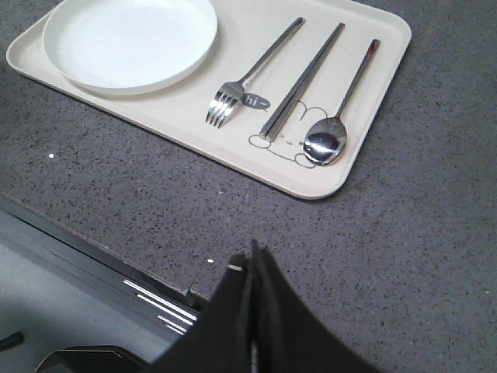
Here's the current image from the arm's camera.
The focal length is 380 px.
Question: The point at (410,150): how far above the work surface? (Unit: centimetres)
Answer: 0

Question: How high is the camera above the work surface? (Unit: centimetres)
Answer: 29

